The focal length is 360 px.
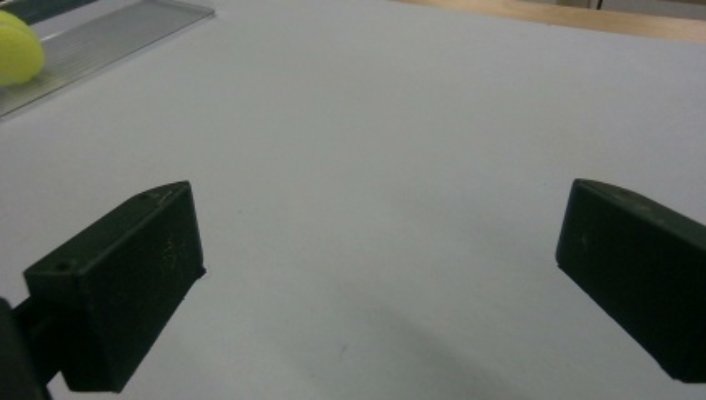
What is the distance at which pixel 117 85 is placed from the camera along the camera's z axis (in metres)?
0.340

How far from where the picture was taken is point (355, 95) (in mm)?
281

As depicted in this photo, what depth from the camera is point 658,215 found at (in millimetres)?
69

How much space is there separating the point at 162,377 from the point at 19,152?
24.7 cm

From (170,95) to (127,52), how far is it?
131 mm

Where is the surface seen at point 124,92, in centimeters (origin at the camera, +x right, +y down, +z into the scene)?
(-21.0, -9.8, 33.0)

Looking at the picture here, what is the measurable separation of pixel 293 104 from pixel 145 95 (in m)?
0.145

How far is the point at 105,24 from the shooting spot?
0.462m

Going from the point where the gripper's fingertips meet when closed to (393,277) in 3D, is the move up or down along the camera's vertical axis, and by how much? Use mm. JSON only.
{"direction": "down", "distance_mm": 30}

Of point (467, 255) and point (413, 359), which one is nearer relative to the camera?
point (413, 359)

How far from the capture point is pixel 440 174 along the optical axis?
21.3 cm

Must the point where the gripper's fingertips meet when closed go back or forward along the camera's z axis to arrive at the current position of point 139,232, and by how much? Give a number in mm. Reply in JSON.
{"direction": "back", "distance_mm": 46}

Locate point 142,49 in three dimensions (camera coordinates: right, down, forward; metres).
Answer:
(-0.230, -0.165, 0.393)

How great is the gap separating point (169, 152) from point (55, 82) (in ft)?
0.668

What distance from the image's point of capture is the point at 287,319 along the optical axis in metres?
0.162

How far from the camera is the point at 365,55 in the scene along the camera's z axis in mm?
325

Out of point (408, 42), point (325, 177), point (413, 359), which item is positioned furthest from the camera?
point (408, 42)

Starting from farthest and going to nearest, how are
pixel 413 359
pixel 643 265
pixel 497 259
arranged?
pixel 497 259 → pixel 413 359 → pixel 643 265

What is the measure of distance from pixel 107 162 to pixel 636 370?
321 mm

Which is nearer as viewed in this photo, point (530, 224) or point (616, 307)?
point (616, 307)

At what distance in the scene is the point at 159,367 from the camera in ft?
0.507

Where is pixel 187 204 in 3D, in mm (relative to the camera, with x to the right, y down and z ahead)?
(-38, 1, 82)

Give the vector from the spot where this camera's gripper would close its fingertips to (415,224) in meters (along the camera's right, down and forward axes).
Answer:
(0.024, 0.006, 0.077)

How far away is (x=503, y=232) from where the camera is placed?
0.588 feet

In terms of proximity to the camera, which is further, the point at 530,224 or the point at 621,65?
the point at 621,65

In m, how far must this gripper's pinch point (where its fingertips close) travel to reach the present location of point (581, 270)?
0.054

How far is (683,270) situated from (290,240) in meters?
0.159
